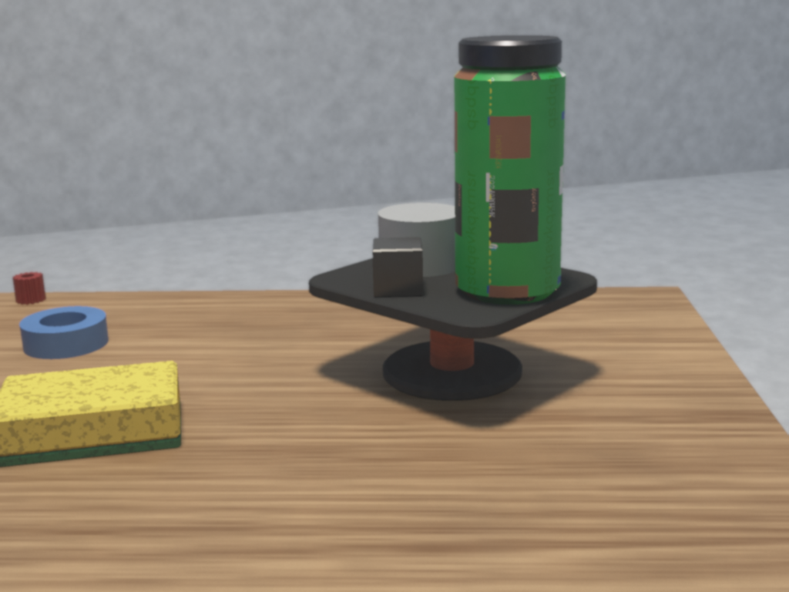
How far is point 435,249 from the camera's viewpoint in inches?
24.96

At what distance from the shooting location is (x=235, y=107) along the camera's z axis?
380.4cm

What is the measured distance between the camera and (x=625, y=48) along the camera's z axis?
4.179 m

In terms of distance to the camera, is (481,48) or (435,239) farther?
(435,239)

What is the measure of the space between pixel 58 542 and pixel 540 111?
32.3 centimetres

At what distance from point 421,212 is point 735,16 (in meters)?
4.048

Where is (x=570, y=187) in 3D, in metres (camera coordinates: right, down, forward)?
(0.738, -0.454, 4.287)

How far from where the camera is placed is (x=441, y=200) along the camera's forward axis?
13.509 feet

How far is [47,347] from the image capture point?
0.693 m

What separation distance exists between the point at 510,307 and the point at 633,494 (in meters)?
0.129

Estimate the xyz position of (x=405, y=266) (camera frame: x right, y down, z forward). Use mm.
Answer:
(6, -17, 593)

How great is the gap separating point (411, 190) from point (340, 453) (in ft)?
11.747

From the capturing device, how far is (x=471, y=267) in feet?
1.898

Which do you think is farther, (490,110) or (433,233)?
(433,233)

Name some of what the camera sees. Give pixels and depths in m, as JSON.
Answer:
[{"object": "block", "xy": [397, 267], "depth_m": 0.593}, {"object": "gear", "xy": [29, 287], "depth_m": 0.810}]

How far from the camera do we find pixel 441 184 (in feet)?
13.525

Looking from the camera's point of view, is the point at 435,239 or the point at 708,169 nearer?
the point at 435,239

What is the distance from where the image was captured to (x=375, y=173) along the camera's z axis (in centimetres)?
403.0
